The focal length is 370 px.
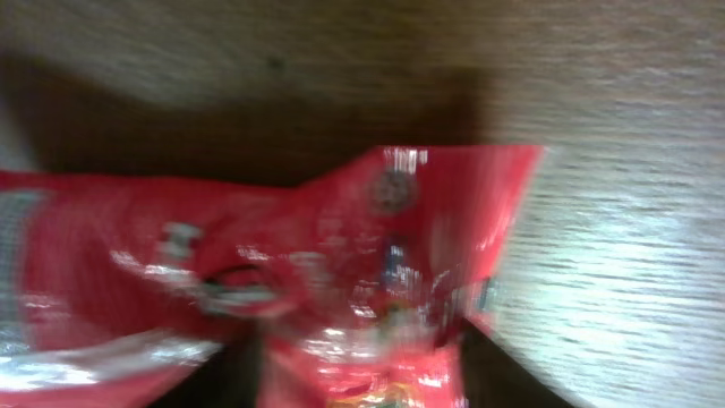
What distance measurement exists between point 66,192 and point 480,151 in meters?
0.091

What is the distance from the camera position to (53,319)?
8.5 cm

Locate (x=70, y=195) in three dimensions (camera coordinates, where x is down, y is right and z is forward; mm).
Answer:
(-2, -65, 81)

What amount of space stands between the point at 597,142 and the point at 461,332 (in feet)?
0.163

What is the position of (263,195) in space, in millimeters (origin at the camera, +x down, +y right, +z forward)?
(-2, -21, 79)

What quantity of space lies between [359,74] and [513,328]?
7.8cm

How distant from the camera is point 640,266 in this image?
0.084 m

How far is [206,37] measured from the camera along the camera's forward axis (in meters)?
0.079

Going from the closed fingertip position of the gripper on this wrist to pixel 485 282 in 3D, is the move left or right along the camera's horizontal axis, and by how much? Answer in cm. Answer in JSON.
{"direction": "right", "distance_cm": 2.9}

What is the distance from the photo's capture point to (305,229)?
7.6 centimetres

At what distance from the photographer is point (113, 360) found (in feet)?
0.285

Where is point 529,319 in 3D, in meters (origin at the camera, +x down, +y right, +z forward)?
(0.031, 0.045, 0.098)

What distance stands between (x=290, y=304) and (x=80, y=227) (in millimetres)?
49

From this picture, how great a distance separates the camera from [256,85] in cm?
8.2

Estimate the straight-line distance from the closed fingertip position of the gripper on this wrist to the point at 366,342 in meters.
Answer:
0.014

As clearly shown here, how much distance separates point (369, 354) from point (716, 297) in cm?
8.1

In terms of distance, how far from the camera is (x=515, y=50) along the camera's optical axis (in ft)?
0.225

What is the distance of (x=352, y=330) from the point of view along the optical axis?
0.081 meters

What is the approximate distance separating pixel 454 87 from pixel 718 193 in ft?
0.188

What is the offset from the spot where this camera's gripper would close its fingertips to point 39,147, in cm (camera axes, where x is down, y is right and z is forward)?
(-5.0, -9.0, 0.7)

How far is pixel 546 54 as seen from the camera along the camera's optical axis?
0.068 m
